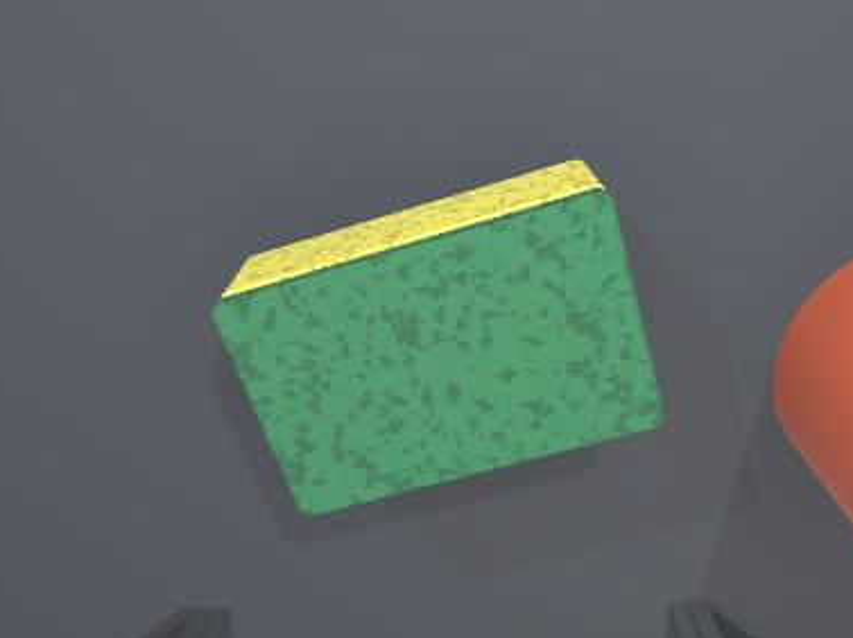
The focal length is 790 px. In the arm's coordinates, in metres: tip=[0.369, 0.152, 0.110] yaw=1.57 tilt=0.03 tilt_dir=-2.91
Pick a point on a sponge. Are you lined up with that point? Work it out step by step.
Sponge: pixel (444, 340)
Going straight down, the gripper lands at: (447, 372)
Error right in the image ≈ 0.000 m
Error up in the image ≈ 0.008 m
Image right, in the arm's axes = (cos(yaw), sin(yaw)) = (cos(1.57), sin(1.57)) = (0.001, 1.000)
Image up, in the arm's axes = (-sin(yaw), cos(yaw)) = (-1.000, 0.001)
Move = error right · image right + error up · image up = 0.000 · (0.001, 1.000) + 0.008 · (-1.000, 0.001) = (-0.008, 0.000) m
Target = tip + move = (0.369, 0.152) + (-0.008, 0.000) = (0.361, 0.152) m
Length of the move = √((-0.008)² + 0.000²) = 0.008 m
Lined up (within 0.02 m)? 0.008 < 0.02, so yes
